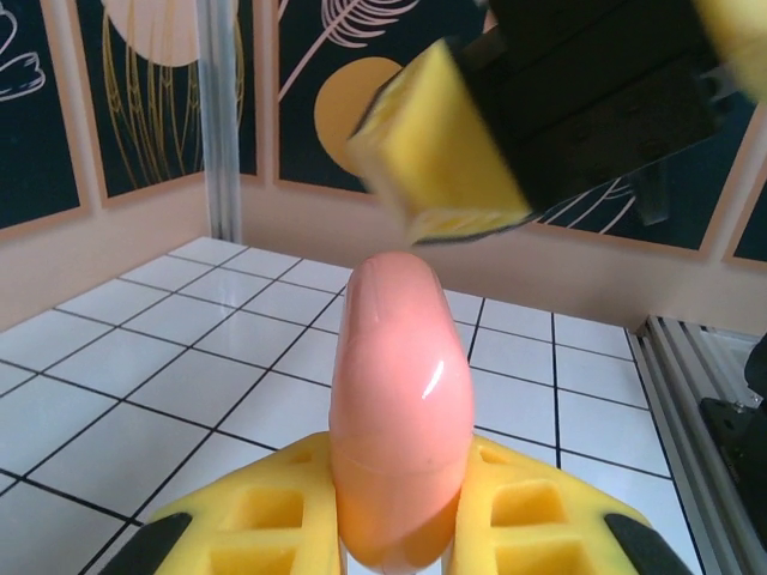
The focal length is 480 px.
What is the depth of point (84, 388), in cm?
45.5
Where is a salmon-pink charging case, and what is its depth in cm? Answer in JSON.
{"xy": [400, 398], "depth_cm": 6.1}
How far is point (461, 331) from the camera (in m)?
0.623
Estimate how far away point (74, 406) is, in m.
0.432
